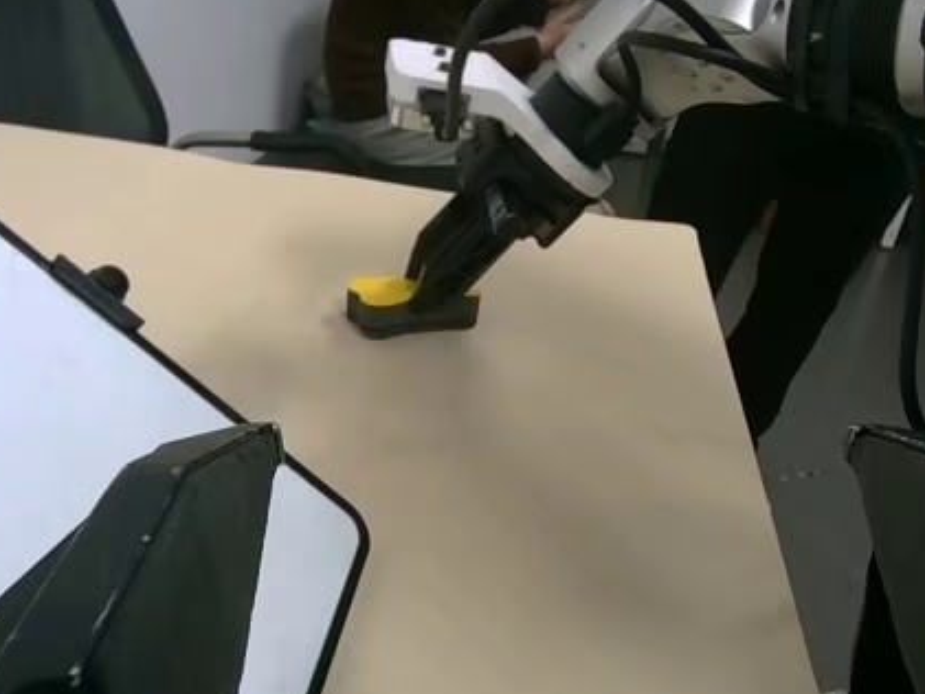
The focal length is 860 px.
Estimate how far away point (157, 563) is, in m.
0.068
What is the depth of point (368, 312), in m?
0.441
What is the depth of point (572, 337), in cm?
47.1
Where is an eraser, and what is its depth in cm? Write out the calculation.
Pixel: (383, 295)
Edges: (348, 308), (477, 308)
Apparent size = 477 - 348 = 129 px
Actual size ≈ 6.8 cm
Distance = focal length · actual size / apparent size = 860 · 6.8 / 129 = 45.3 cm
